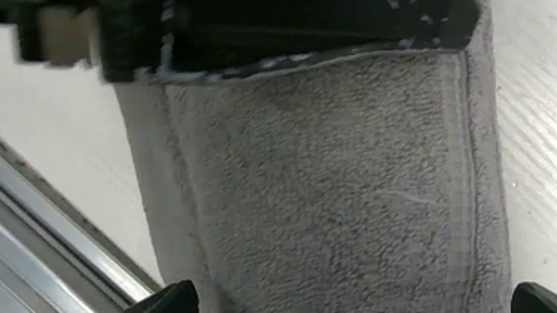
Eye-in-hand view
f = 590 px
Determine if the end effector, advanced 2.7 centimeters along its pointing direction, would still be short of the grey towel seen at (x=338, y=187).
No.
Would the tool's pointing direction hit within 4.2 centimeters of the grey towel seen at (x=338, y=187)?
Yes.
